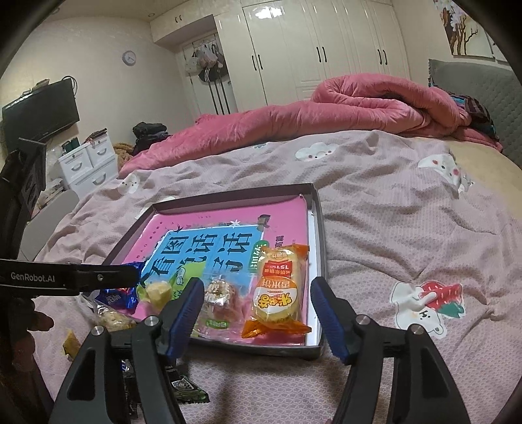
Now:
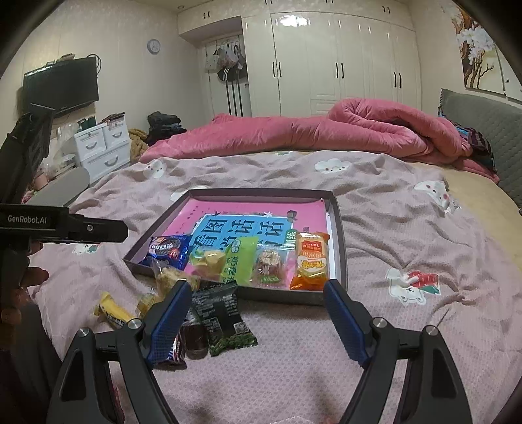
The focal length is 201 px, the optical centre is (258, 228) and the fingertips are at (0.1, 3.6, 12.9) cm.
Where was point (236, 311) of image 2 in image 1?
[172, 367]
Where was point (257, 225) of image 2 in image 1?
[219, 240]
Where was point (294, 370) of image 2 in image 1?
out of view
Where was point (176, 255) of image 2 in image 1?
[126, 289]
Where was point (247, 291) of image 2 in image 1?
[191, 339]
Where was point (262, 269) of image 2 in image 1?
[206, 310]
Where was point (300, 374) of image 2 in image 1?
out of view
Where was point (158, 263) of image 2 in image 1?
[100, 303]
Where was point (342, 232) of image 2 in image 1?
[325, 237]
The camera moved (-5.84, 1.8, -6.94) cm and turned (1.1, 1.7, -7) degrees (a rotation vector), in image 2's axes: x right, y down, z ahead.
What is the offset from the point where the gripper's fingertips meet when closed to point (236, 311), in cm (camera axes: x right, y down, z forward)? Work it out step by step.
In image 1: (172, 367)
Lens distortion: too large to triangulate
Depth by eye ≈ 17.5 cm
Right of the camera ≈ -2.1 cm
Down from the camera ≈ 7.7 cm
Offset = (right, down, depth) - fingertips = (-2.1, 7.7, 17.5) - (0.1, 3.6, 12.9) = (-2.2, 4.1, 4.6) cm
If I closed now, would that point be between the fingertips? no
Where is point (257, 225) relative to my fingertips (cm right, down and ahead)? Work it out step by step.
In image 1: (219, 240)
Lens distortion: small
With the camera's turn undone = (219, 240) rotated by (-1.1, -1.7, 7) degrees = (211, 239)
Disparity in x = 211 - 257 = -46 px
Pixels from centre = 211 - 258 = -47 px
Depth = (focal length × move right - pixels from centre × move ahead) / disparity = (201 × (-5.84) - (-47) × (-6.94)) / (-46) = (-1173.84 - 326.18) / (-46) = -1500.02 / (-46) = 32.6 cm
Right of the camera ≈ -0.3 cm
Down from the camera ≈ -0.4 cm
Offset = (right, down, depth) - fingertips = (-0.3, -0.4, 32.6) - (0.1, 3.6, 12.9) = (-0.4, -4.0, 19.7) cm
If I closed now, would that point be between the fingertips? no
